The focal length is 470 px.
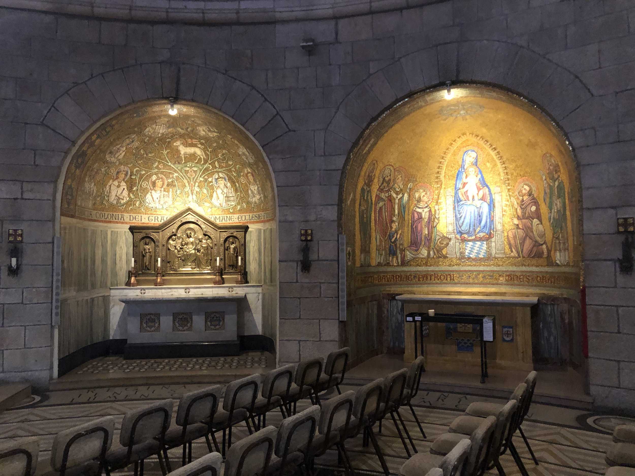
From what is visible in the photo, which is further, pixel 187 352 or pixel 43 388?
pixel 187 352

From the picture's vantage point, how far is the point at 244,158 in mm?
10102

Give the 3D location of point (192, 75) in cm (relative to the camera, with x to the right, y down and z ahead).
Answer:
(-226, -295, 853)

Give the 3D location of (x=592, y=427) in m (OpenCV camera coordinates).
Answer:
(3.48, 2.41, 5.99)

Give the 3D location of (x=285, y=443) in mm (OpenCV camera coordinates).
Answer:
(-246, 1576, 3617)

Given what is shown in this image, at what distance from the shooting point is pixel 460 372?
8.38 meters

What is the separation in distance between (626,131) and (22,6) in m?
9.73

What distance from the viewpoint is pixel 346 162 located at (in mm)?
8336

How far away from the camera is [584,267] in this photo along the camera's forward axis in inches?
269

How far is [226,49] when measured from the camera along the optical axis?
8.62 metres

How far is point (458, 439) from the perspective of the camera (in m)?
4.15

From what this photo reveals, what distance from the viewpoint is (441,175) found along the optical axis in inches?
396

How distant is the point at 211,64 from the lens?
859cm

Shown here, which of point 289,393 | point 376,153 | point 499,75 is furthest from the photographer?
point 376,153

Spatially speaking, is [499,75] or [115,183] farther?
[115,183]

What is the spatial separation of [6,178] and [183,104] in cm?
318

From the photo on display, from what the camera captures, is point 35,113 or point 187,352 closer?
point 35,113

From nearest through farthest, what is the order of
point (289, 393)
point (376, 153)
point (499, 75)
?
point (289, 393)
point (499, 75)
point (376, 153)

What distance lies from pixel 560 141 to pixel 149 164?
8.18 meters

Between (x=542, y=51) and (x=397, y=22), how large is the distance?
2.42m

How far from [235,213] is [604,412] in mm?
8013

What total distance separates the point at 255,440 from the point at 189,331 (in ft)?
23.0

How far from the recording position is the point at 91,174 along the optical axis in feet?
31.1
